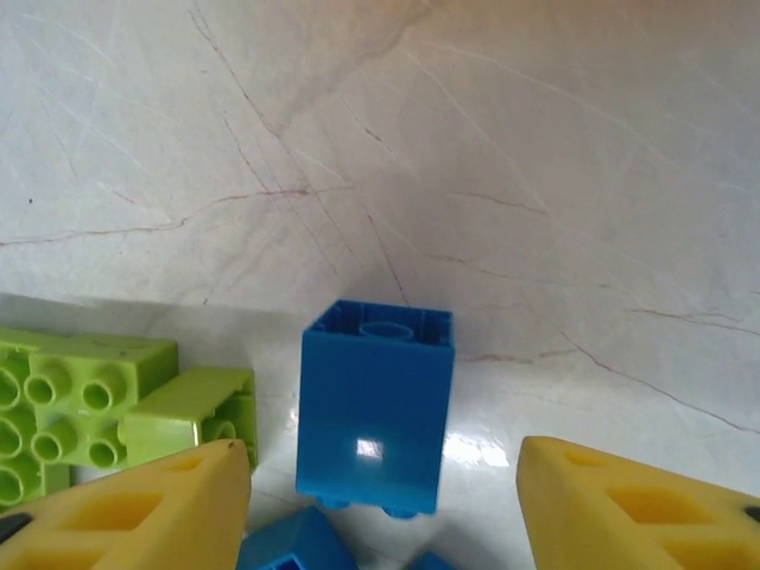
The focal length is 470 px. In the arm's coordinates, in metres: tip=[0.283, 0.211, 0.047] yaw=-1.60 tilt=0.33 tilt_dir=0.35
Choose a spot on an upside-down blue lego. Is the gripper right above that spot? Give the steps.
Upside-down blue lego: pixel (377, 405)
Where the gripper would land: (384, 451)
Gap right in the picture: about -0.001 m
Gap up in the picture: about 0.012 m
Picture right, in the arm's axes = (cos(yaw), sin(yaw)) = (cos(-1.60), sin(-1.60)) = (-0.029, -1.000)
Picture up, in the arm's axes = (-sin(yaw), cos(yaw)) = (1.000, -0.029)
Move = gap right * picture right + gap up * picture up = -0.001 * (-0.029, -1.000) + 0.012 * (1.000, -0.029) = (0.012, 0.001) m
Goal = tip + move = (0.283, 0.211) + (0.012, 0.001) = (0.295, 0.212) m
Distance to move = sqrt(0.012^2 + 0.001^2) = 0.012 m
Lined up (within 0.02 m)? 0.012 < 0.02, so yes
